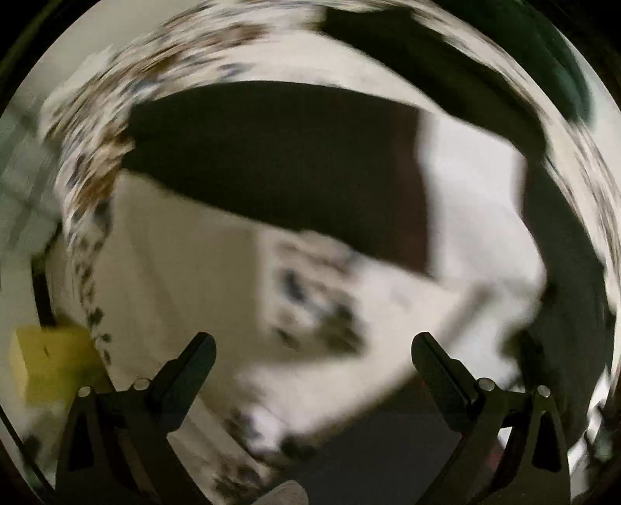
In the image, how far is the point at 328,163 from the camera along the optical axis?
195 millimetres

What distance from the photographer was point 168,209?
193 millimetres

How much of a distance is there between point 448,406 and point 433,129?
0.258 metres

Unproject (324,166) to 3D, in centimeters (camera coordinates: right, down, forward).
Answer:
(1.1, -8.4, 19.4)

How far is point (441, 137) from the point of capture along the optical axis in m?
0.204

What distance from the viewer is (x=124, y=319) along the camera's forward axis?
0.568 feet

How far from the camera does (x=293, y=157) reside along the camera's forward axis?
0.195 meters

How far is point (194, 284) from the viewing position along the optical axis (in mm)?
178

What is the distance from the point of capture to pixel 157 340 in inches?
6.68

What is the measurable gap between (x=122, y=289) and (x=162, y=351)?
7.7cm

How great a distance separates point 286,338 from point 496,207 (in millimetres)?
256

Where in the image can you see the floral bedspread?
[89, 179]

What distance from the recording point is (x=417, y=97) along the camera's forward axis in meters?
0.220

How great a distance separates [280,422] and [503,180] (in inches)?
13.58

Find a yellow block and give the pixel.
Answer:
(51, 365)

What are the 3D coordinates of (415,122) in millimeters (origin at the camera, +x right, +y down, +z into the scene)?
(113, -153, 208)
